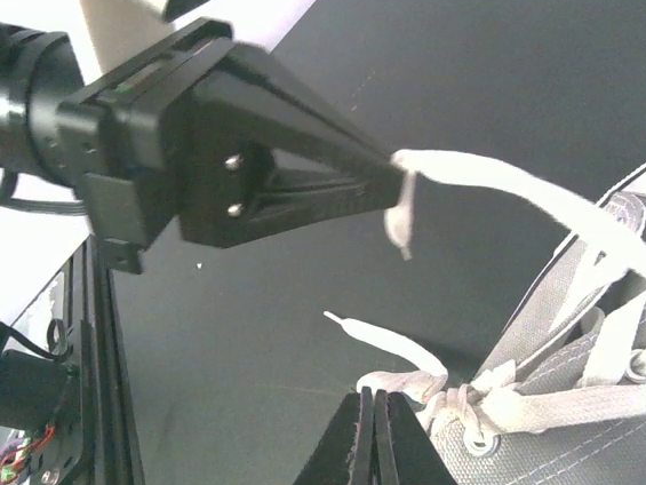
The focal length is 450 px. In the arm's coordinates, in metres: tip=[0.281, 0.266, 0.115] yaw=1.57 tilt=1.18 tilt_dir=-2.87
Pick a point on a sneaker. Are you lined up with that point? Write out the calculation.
Sneaker: pixel (598, 398)
Spot straight below the gripper: (463, 459)
Offset right in the image ≈ 0.039 m
Offset up in the image ≈ 0.012 m
Image right, in the arm's axes = (cos(yaw), sin(yaw)) = (cos(1.57), sin(1.57)) = (0.001, 1.000)
Image up, in the arm's axes = (-sin(yaw), cos(yaw)) = (-1.000, 0.001)
Move = offset right × image right + offset up × image up = 0.039 × (0.001, 1.000) + 0.012 × (-1.000, 0.001) = (-0.012, 0.039) m
New position = tip + move = (0.281, 0.266) + (-0.012, 0.039) = (0.269, 0.305) m
Length of the move = √((-0.012)² + 0.039²) = 0.041 m
Lined up (within 0.02 m)? 0.041 ≥ 0.02, so no
